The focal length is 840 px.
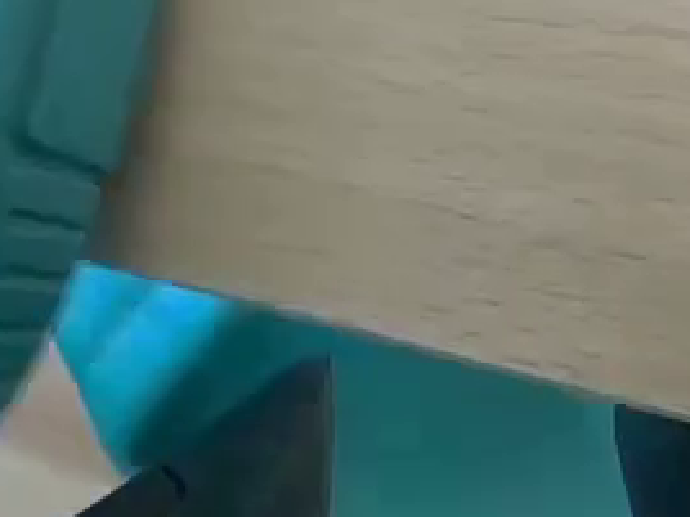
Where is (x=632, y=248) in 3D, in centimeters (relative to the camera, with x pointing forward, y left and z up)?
(7.5, -2.6, 0.1)

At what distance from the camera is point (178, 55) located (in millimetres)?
95

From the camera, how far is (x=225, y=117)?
9.3cm

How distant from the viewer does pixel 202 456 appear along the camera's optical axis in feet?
0.251

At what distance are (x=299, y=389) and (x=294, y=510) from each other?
1.4 cm

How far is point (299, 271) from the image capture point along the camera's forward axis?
89 millimetres

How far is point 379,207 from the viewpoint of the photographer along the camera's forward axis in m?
0.085

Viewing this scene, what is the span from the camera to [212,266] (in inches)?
3.67

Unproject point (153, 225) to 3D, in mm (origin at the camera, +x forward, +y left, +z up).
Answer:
(97, 21, 4)

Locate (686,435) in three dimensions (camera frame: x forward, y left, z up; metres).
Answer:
(0.082, -0.035, -0.018)

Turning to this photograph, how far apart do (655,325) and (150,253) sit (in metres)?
0.055

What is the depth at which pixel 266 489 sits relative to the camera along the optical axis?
7.3 cm

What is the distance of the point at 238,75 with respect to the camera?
0.302 ft

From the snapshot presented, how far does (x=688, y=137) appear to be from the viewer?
0.239 ft
